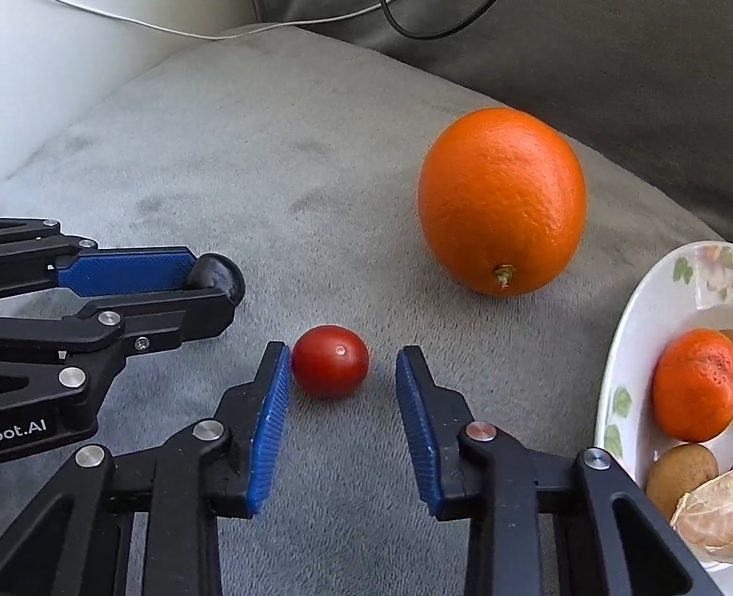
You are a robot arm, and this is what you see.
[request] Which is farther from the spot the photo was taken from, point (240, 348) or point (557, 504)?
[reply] Point (240, 348).
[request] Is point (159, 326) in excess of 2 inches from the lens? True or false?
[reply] True.
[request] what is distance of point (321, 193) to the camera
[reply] Around 7.1 inches.
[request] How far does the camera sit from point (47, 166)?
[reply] Around 8.0 inches.
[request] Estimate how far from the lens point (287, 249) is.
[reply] Around 6.5 inches.
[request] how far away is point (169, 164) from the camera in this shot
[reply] Around 7.6 inches.
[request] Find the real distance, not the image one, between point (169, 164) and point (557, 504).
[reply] Around 9.0 inches.
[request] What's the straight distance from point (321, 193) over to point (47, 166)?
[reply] Around 8.2 inches.
